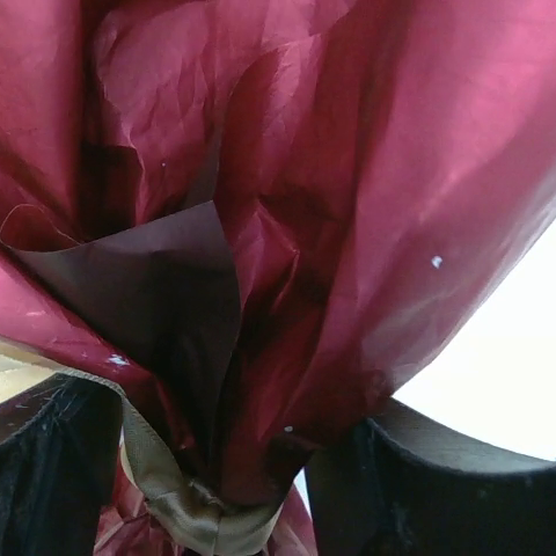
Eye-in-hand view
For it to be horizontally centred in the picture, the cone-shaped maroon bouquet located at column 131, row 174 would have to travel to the right.
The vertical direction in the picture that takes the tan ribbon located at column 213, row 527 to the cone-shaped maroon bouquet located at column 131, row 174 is up.
